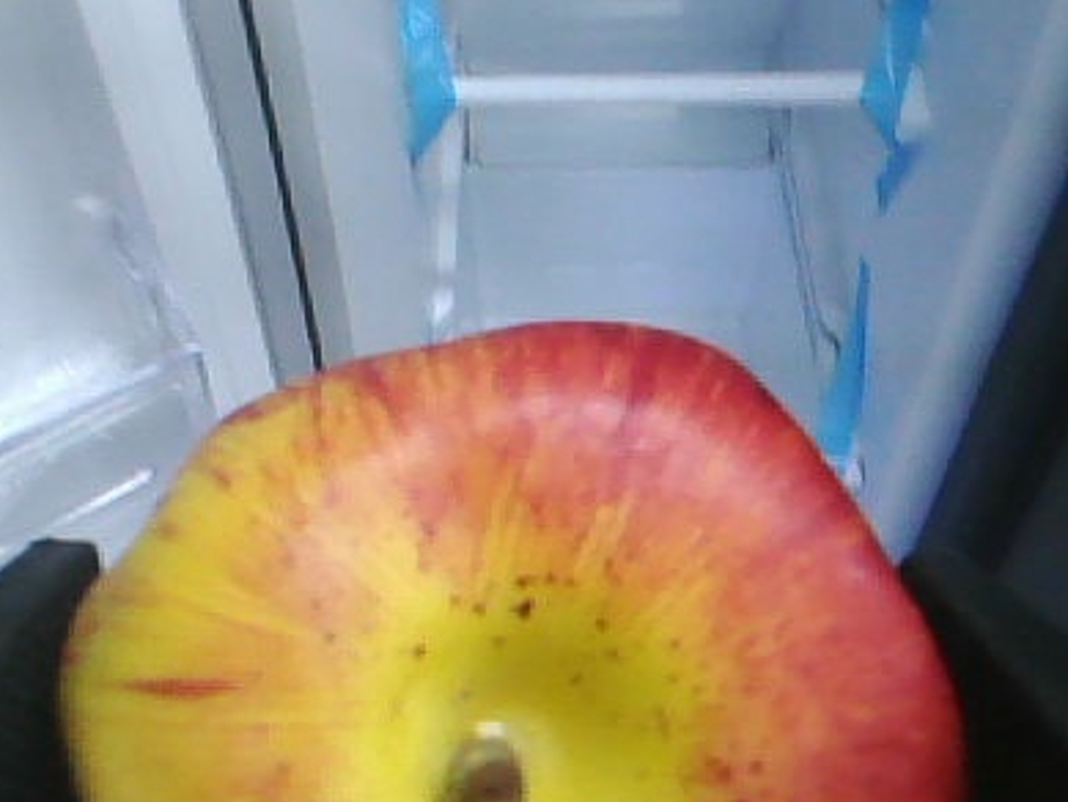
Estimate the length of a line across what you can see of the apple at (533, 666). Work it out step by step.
True size ≈ 6.6 cm
Endpoints: (67, 666), (943, 666)
Size in pixels = 943 - 67 = 876 px
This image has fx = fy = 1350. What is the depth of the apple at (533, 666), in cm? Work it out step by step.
Depth = focal length · true size / size in pixels = 1350 · 6.6 / 876 = 10.2 cm
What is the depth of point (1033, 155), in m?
0.646
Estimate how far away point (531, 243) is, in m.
1.188
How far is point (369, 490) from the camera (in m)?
0.097
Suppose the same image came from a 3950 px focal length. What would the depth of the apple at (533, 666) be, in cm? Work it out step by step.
Depth = focal length · true size / size in pixels = 3950 · 6.6 / 876 = 29.8 cm
